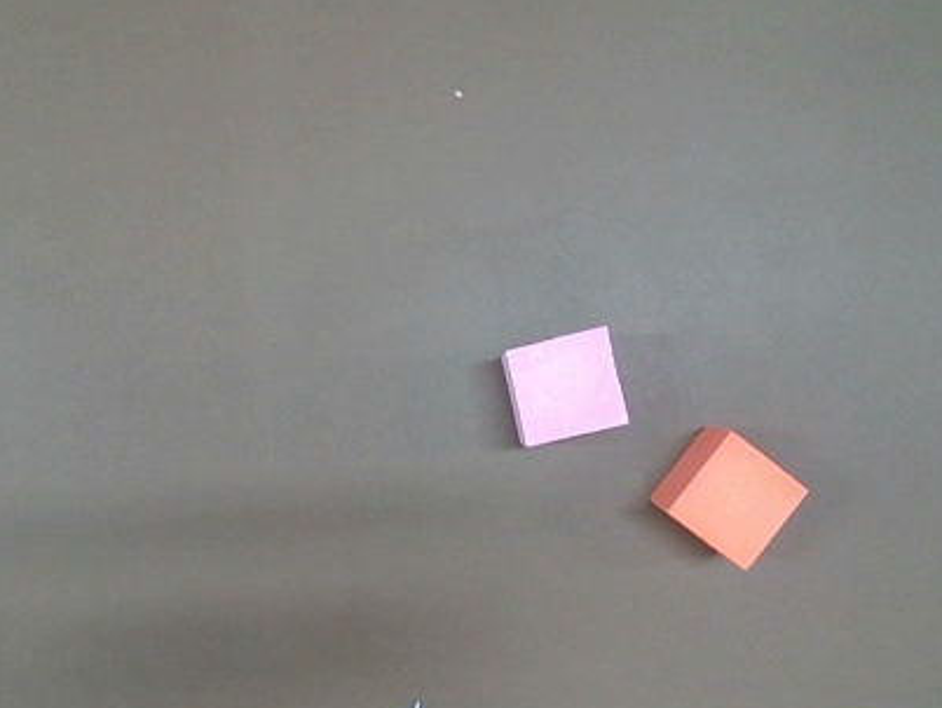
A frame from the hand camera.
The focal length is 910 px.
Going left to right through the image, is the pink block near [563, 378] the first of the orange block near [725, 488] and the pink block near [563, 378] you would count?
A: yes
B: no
A: yes
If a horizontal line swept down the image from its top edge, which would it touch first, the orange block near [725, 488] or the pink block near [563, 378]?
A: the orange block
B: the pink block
B: the pink block
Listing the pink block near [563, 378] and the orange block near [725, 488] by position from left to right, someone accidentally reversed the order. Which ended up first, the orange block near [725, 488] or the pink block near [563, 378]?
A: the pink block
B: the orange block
B: the orange block
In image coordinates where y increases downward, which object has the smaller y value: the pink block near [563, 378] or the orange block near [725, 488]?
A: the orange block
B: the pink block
B: the pink block
